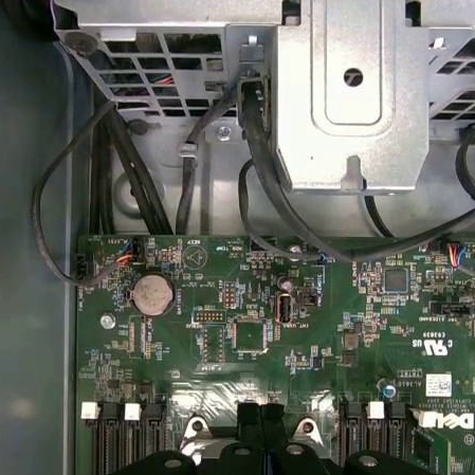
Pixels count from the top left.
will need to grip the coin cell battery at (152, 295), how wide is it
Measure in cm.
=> 2.1 cm
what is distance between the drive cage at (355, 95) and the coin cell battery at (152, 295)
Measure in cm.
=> 12.9 cm
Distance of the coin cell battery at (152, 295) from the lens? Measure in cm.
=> 20.7 cm
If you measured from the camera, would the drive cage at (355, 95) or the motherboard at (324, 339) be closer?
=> The drive cage
